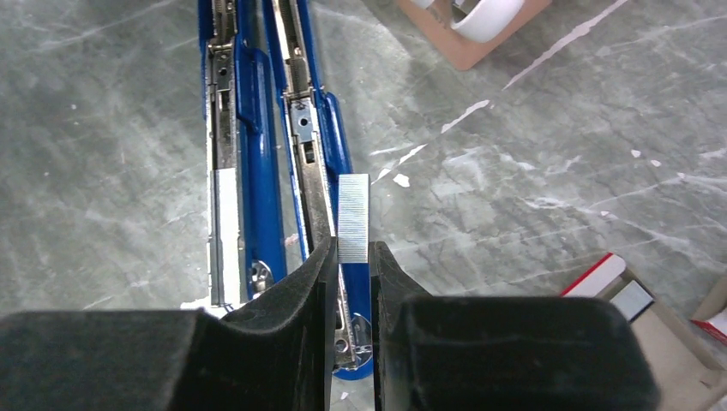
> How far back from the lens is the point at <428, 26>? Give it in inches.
Maybe 7.9in.
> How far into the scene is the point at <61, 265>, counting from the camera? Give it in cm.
22.0cm.
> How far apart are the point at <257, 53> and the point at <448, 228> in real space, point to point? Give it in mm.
It's about 143mm.
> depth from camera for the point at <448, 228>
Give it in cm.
It's roughly 19.8cm from the lens.
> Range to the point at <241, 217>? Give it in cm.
Depth: 18.1cm.
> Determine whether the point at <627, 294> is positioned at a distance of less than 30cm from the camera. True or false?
True.
